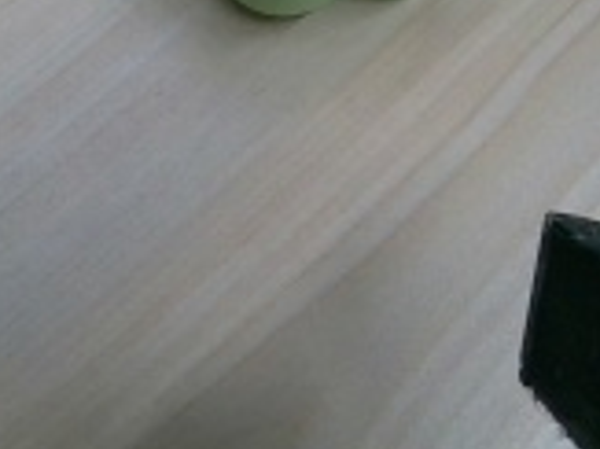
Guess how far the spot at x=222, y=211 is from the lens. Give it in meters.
about 0.146 m
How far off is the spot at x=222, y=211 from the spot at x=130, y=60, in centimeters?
about 3.5 cm
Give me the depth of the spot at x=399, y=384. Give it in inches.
about 5.6 in
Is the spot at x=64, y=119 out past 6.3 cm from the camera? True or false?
true
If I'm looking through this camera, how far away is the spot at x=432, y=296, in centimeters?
about 14.9 cm
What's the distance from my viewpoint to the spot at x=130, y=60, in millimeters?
about 151 mm
